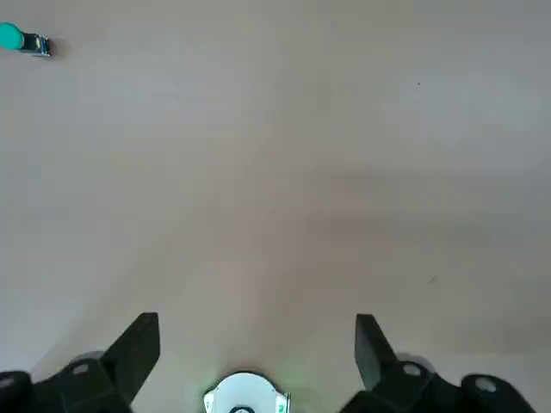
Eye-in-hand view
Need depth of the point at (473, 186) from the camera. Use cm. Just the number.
65.3
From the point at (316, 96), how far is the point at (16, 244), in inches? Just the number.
26.5
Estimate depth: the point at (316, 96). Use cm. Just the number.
61.3
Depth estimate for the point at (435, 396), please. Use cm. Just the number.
9.1
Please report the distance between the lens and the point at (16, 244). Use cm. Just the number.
68.1
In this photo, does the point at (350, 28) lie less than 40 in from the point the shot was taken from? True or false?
True.
